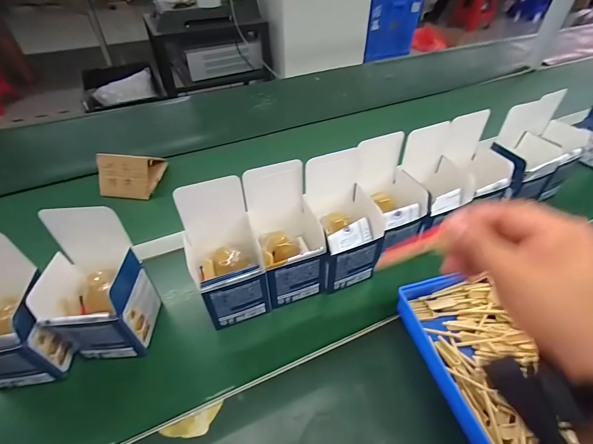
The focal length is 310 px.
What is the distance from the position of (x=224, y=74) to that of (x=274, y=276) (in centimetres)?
201.9

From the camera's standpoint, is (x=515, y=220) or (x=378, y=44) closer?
(x=515, y=220)

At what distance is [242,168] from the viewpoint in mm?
849

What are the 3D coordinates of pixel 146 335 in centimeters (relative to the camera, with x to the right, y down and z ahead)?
(-19.6, 14.8, 41.0)

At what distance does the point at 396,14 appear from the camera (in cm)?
218.2

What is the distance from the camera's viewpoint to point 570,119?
74.2 centimetres

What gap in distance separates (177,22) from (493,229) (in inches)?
83.49

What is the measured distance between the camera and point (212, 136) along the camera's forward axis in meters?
0.820

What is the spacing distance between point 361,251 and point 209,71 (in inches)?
80.18

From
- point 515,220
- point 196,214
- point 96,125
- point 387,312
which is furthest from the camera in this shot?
point 96,125

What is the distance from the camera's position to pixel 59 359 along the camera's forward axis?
38.0cm

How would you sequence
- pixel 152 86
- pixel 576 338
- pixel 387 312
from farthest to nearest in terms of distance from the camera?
pixel 152 86
pixel 387 312
pixel 576 338

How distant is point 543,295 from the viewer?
21.8 centimetres

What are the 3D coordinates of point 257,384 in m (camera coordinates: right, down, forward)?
(-0.046, 0.191, 0.368)

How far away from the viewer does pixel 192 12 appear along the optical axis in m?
1.811

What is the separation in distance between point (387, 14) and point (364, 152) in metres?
2.226

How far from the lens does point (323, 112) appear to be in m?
0.901

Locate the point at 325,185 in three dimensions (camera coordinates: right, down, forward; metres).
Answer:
(0.042, -0.052, 0.449)

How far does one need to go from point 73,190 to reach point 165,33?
49.80 inches

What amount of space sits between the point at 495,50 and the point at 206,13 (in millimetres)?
1541

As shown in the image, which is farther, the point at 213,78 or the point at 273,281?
the point at 213,78

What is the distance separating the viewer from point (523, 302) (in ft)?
0.744

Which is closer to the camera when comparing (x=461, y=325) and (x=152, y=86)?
(x=461, y=325)
